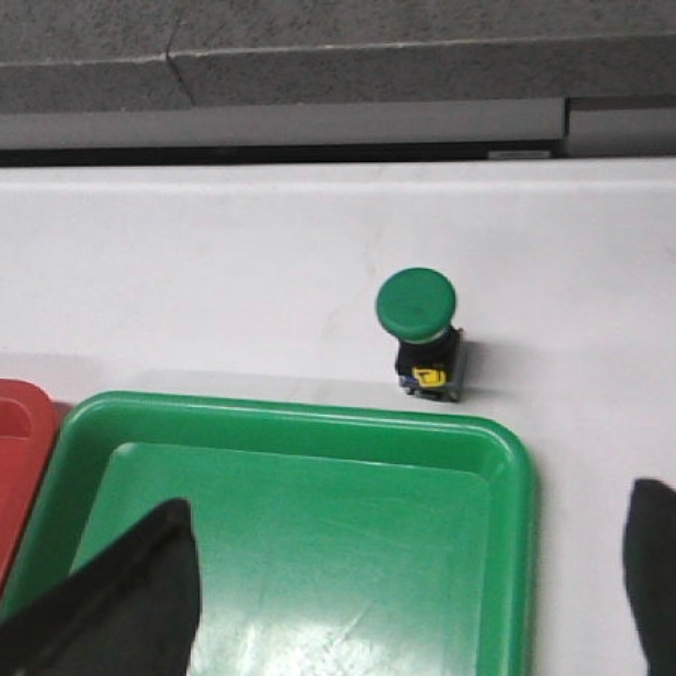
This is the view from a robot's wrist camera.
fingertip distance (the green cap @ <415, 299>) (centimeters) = 23
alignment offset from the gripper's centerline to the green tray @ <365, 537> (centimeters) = left: 2; down: 15
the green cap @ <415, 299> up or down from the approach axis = down
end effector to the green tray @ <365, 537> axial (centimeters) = 21
